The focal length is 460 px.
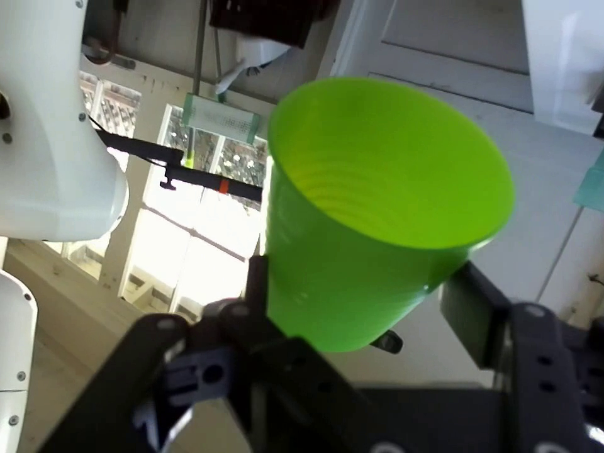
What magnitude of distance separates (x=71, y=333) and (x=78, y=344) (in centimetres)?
6.4

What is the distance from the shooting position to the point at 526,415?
7.9cm

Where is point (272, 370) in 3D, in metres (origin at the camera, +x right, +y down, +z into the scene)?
(-0.006, 0.029, 0.091)

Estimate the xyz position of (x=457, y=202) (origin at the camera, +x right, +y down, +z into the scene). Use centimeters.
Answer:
(5.3, -0.8, 16.3)

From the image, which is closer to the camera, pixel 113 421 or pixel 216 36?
pixel 113 421

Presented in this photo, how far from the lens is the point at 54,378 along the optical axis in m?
1.939

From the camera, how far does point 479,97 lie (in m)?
1.270

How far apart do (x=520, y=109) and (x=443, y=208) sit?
1.211 metres

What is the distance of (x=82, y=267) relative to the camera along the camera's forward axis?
214.8 centimetres

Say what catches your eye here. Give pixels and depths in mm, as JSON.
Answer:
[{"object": "tapered green plastic cup", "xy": [377, 264], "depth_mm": 129}]

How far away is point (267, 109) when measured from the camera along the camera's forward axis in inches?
60.92

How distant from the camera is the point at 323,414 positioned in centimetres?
7.7

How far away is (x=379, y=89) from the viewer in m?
0.165

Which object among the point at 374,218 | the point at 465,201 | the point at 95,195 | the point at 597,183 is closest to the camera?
the point at 465,201

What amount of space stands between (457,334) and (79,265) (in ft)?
7.572

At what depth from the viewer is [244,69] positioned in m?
1.498

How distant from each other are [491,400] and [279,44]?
1.505m

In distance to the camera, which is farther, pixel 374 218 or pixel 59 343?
pixel 59 343
